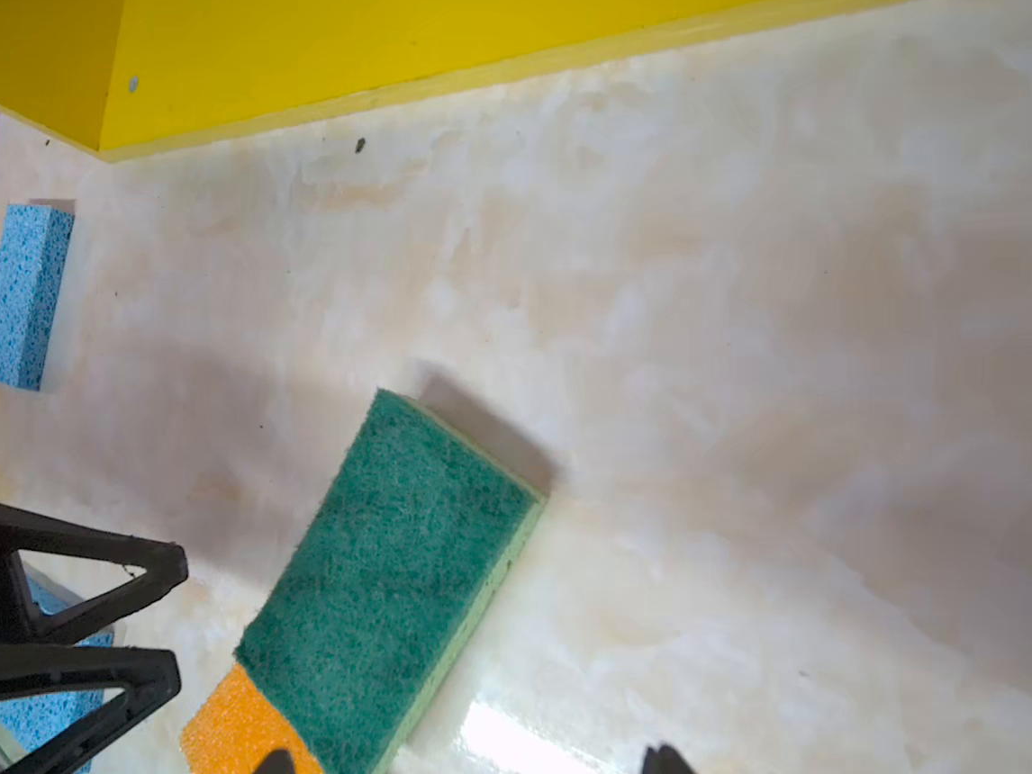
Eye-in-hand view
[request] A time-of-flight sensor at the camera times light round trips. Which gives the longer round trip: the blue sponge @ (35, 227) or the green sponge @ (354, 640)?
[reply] the blue sponge
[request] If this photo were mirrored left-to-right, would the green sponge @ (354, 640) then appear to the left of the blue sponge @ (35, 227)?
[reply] yes
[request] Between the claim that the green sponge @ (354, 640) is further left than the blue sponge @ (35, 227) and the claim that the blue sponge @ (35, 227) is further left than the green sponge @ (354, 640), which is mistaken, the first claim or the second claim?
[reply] the first claim
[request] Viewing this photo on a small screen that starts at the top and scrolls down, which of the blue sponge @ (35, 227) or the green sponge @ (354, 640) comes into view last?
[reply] the green sponge
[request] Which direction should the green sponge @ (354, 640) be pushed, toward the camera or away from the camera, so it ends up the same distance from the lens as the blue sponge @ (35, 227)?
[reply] away from the camera
